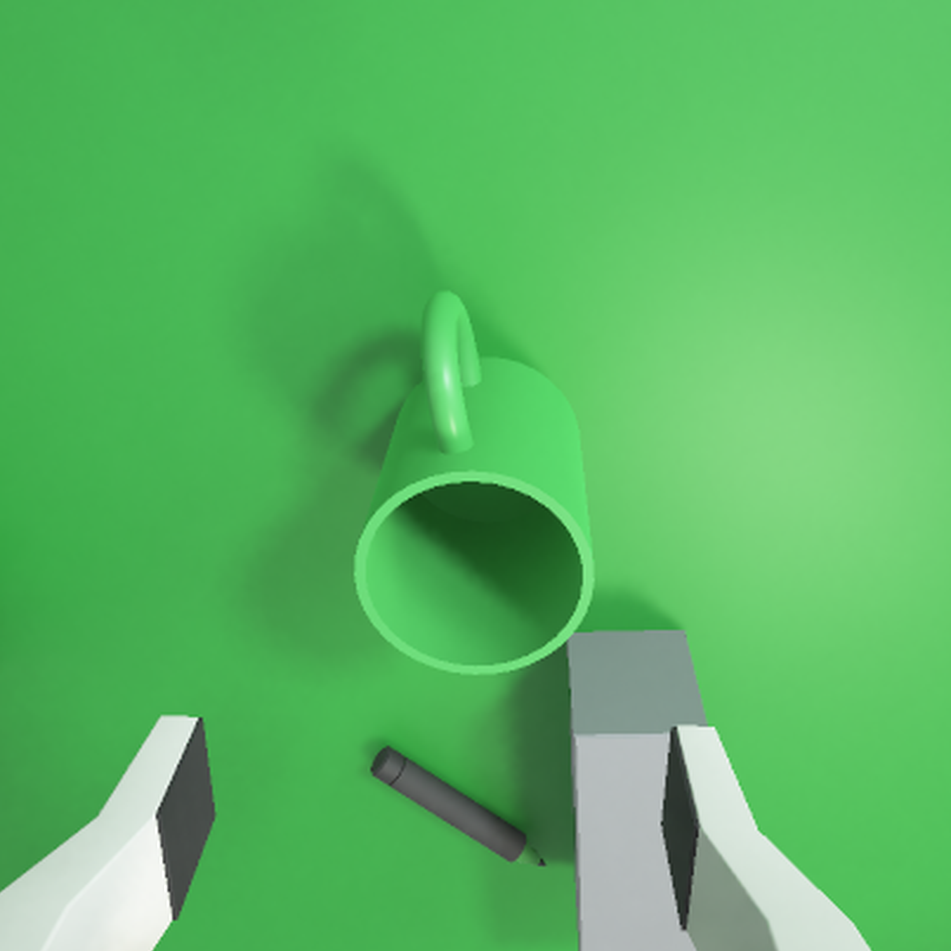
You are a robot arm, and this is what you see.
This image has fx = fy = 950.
Distance from the jaw tips to the mug near (477, 541) along the approach axis in metres?
0.165 m
How far to the left or right of where the gripper is pointing is the mug near (477, 541) in metres?
0.002 m to the right
how far should the hand go to the side and up or down to be in front of the block near (626, 801)
Answer in metres.
0.054 m to the right / 0.130 m down
How far in the gripper's pointing direction does the block near (626, 801) lie beyond the fingertips in metres?
0.126 m
In a straight line, how far is the marker near (454, 805) from the fingertips in metres?
0.253 m
